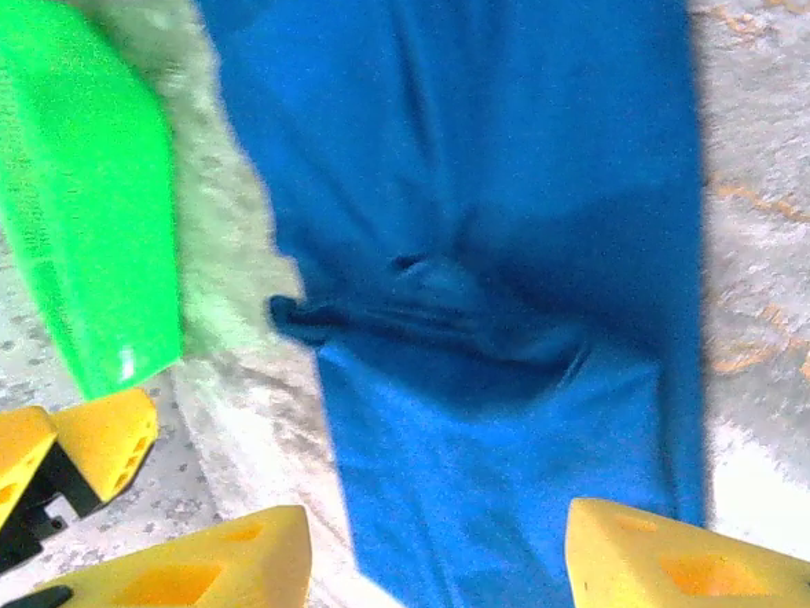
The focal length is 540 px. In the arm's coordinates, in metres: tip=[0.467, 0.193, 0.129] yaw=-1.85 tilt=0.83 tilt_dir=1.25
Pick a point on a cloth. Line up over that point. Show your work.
Cloth: at (513, 268)
Going straight down, the gripper lands at: (703, 338)
Error right in the image ≈ -0.068 m
Error up in the image ≈ 0.009 m
Image right, in the arm's axes = (cos(yaw), sin(yaw)) = (cos(-1.85), sin(-1.85)) = (-0.276, -0.961)
Image up, in the arm's axes = (-sin(yaw), cos(yaw)) = (0.961, -0.276)
Move = error right × image right + error up × image up = -0.068 × (-0.276, -0.961) + 0.009 × (0.961, -0.276) = (0.027, 0.063) m
Goal = tip + move = (0.467, 0.193) + (0.027, 0.063) = (0.494, 0.256) m
Length of the move = √(0.027² + 0.063²) = 0.069 m
Lined up before moving (within 0.02 m)? 0.069 ≥ 0.02, so no
